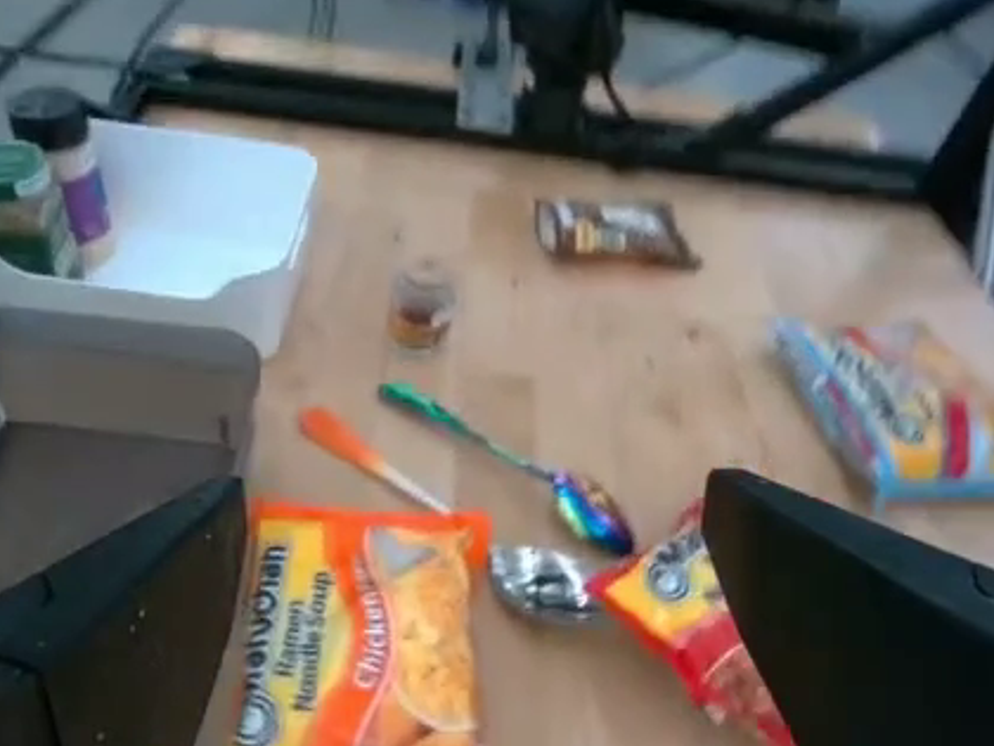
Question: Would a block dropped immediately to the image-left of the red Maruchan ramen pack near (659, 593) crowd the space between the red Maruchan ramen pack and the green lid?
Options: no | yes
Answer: yes

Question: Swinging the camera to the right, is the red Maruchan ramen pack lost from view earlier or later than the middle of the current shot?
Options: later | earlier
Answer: later

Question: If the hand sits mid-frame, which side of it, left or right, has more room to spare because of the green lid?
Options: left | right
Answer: right

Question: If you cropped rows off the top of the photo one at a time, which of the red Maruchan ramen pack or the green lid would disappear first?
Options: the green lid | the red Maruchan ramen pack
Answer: the green lid

